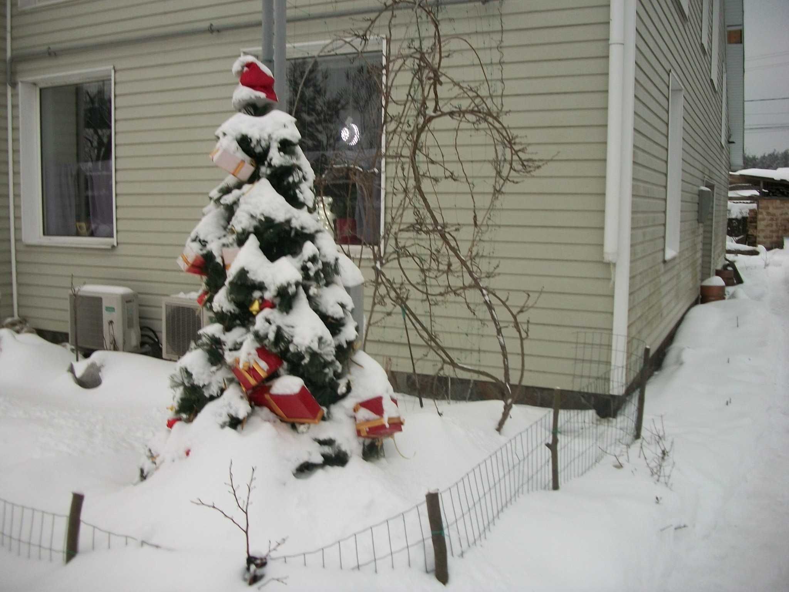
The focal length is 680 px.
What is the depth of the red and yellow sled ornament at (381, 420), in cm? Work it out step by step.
Endpoints: (354, 419), (402, 419)
Actual size: about 24.6 cm
Size in the image = 402 - 354 = 48 px
Distance from the camera = focal length * actual size / size in the image = 680 * 24.6 / 48 = 348.5 cm
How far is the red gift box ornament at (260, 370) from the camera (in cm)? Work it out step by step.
Endpoints: (237, 381), (276, 355)
Actual size: about 22.1 cm
Size in the image = sqrt((276 - 237)^2 + (381 - 355)^2) = 47 px
Distance from the camera = focal length * actual size / size in the image = 680 * 22.1 / 47 = 319.7 cm
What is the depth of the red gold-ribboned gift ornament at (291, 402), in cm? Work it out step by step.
Endpoints: (258, 386), (319, 422)
Actual size: about 33.4 cm
Size in the image = sqrt((319 - 258)^2 + (422 - 386)^2) = 71 px
Distance from the camera = focal length * actual size / size in the image = 680 * 33.4 / 71 = 319.9 cm
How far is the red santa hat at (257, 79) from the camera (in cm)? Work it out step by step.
Endpoints: (241, 55), (241, 109)
Actual size: about 27.8 cm
Size in the image = 109 - 55 = 54 px
Distance from the camera = focal length * actual size / size in the image = 680 * 27.8 / 54 = 350.1 cm
